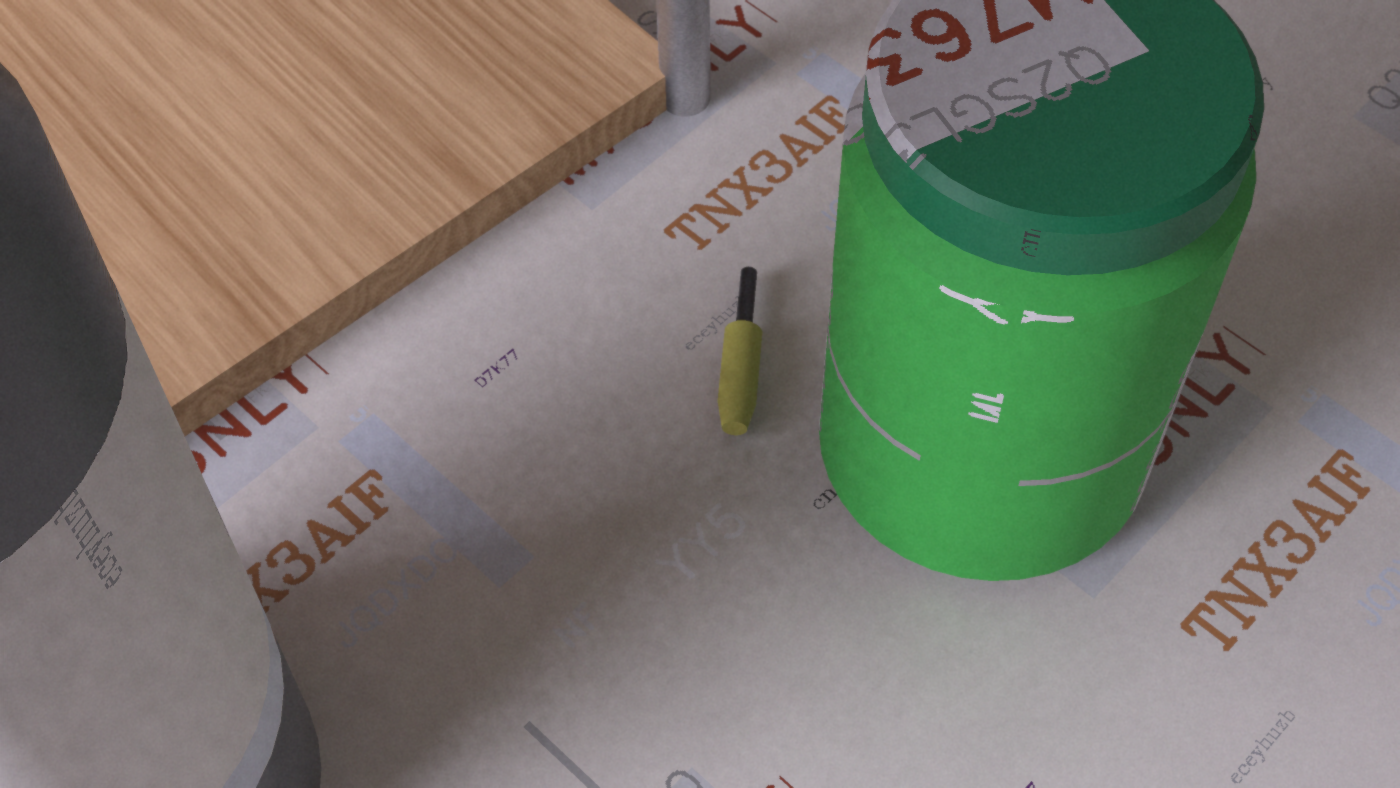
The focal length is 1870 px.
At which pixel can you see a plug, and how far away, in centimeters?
(740, 361), 42.6 centimeters

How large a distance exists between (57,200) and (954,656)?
22.6 cm

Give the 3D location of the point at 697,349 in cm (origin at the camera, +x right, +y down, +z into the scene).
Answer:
(-0.1, -1.0, 43.9)

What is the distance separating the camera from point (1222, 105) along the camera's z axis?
31.5cm

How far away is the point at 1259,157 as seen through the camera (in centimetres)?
46.9

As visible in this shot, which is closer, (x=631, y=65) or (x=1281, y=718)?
(x=1281, y=718)

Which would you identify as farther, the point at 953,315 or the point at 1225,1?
the point at 1225,1

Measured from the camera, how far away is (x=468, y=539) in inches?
16.21

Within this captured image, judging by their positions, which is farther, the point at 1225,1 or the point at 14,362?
the point at 1225,1

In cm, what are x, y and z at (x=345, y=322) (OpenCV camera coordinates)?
(-8.4, -1.7, 44.2)

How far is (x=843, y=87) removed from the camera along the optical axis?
483 mm

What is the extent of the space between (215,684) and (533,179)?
18.4 cm

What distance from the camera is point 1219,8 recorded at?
0.327 m

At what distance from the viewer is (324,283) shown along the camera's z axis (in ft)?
1.426

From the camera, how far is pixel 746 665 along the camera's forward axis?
0.395m

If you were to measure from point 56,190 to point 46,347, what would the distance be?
20mm

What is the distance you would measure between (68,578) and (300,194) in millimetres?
209

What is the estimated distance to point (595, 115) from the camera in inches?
18.19
